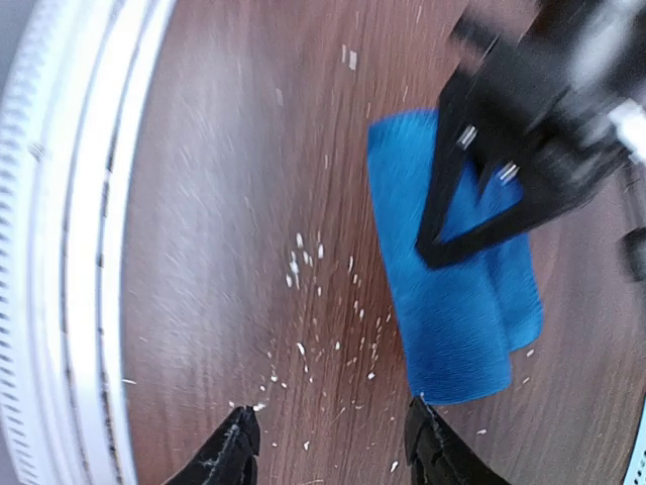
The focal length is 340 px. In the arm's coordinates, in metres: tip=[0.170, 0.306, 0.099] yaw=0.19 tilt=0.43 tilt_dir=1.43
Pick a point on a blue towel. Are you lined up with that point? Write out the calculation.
Blue towel: at (469, 312)
Going straight down, the gripper lands at: (307, 337)
Offset right in the image ≈ 0.069 m
Offset up in the image ≈ 0.020 m
Image right, in the arm's axes = (cos(yaw), sin(yaw)) = (cos(0.19), sin(0.19)) = (0.982, 0.189)
Image up, in the arm's axes = (-sin(yaw), cos(yaw)) = (-0.189, 0.982)
Move = offset right * image right + offset up * image up = 0.069 * (0.982, 0.189) + 0.020 * (-0.189, 0.982) = (0.064, 0.033) m
Target = tip + move = (0.170, 0.306) + (0.064, 0.033) = (0.234, 0.339) m
Length of the move = sqrt(0.064^2 + 0.033^2) = 0.072 m
Lined up (within 0.02 m)? 0.072 >= 0.02, so no
